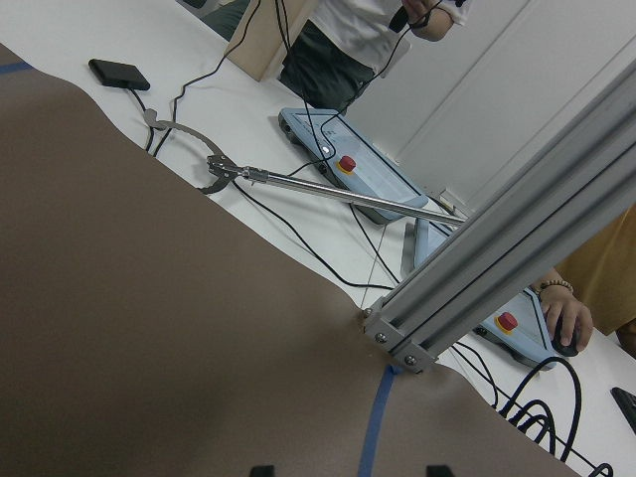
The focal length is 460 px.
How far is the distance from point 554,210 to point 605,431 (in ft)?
2.183

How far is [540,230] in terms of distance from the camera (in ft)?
1.060

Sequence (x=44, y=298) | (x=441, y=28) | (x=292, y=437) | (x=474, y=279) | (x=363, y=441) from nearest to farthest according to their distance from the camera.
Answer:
1. (x=44, y=298)
2. (x=292, y=437)
3. (x=363, y=441)
4. (x=474, y=279)
5. (x=441, y=28)

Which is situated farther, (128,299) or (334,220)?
(334,220)

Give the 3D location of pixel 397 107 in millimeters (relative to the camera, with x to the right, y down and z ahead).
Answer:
(380, -631, 2194)

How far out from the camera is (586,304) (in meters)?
1.228

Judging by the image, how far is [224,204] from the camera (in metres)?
0.608

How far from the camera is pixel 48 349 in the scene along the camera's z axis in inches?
9.53

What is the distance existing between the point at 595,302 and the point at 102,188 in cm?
126.8

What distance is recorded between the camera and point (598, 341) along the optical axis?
1078mm

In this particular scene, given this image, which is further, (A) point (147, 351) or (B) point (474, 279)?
(B) point (474, 279)

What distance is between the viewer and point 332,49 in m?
1.251

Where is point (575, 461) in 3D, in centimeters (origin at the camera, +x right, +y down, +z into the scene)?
(37.0, 31.7, 65.7)

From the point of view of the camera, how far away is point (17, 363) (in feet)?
0.749

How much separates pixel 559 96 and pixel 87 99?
2.068m

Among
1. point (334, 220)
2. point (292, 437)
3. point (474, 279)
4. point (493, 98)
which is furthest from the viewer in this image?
point (493, 98)

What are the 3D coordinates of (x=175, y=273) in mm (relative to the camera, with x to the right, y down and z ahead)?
(-102, 24, 329)

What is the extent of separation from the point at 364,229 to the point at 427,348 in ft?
1.348

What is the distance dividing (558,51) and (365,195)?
1649mm

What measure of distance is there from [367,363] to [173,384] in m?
0.168

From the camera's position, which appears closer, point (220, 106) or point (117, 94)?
point (117, 94)

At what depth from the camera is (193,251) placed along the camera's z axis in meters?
0.354

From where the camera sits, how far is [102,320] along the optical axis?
27.1 centimetres
